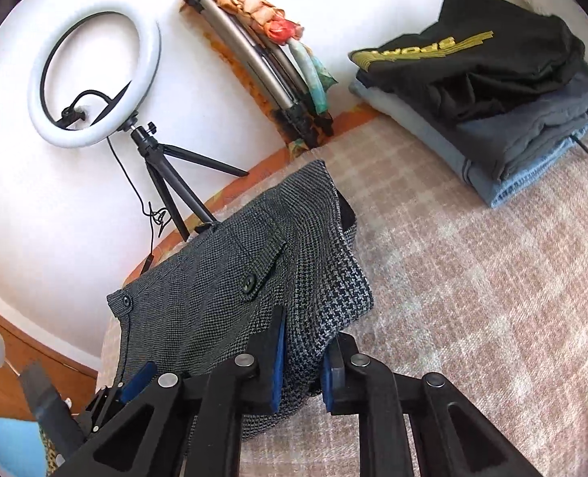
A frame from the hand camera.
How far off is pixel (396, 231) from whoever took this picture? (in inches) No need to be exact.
I'd say 7 inches.
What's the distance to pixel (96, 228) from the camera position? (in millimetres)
Roughly 471 millimetres.
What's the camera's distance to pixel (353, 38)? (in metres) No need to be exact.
Maybe 0.28 metres.
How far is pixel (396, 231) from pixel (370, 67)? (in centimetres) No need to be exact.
Close to 17 centimetres.
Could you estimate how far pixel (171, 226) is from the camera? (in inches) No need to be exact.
I'd say 19 inches.
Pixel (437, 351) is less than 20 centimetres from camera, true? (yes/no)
yes
